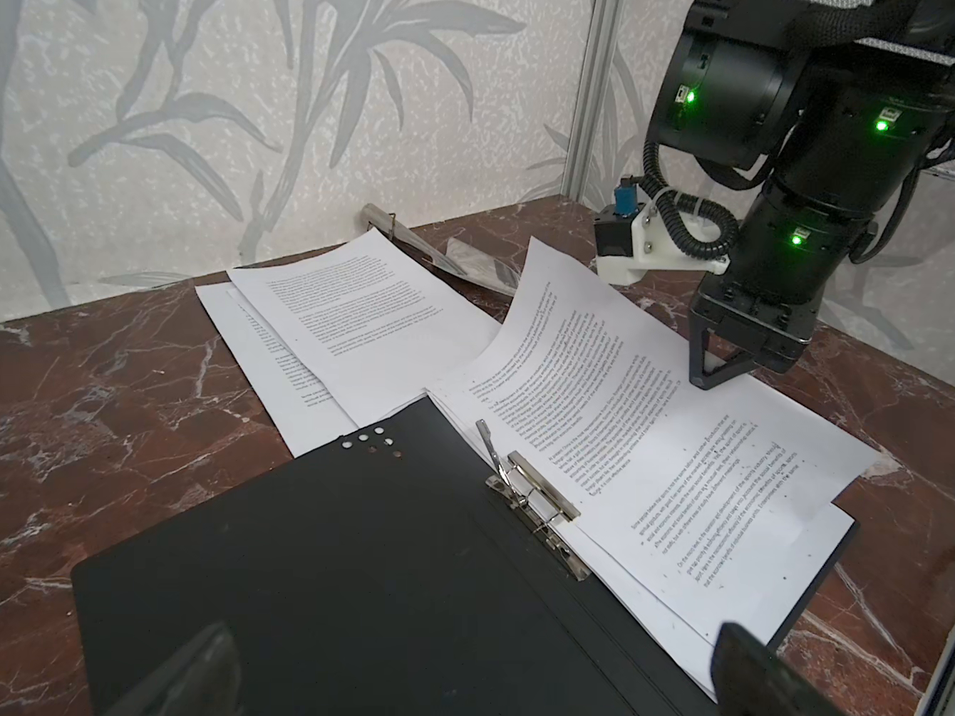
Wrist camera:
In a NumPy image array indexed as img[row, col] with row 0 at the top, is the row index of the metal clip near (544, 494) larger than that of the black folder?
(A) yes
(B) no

(B)

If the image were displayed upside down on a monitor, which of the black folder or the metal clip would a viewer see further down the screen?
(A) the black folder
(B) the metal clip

(B)

